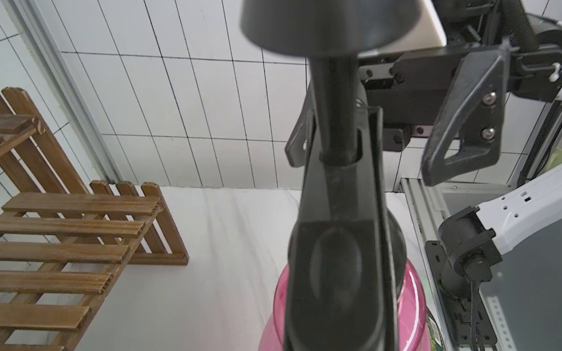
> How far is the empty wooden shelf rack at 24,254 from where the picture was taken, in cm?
40.4 cm.
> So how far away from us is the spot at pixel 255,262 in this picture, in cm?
54.3 cm.
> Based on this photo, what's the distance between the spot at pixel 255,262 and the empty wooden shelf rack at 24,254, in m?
0.297 m.
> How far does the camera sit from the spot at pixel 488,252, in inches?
14.7 in.
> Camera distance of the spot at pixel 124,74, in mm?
648 mm.
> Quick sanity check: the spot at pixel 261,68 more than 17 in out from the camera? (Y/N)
Y.
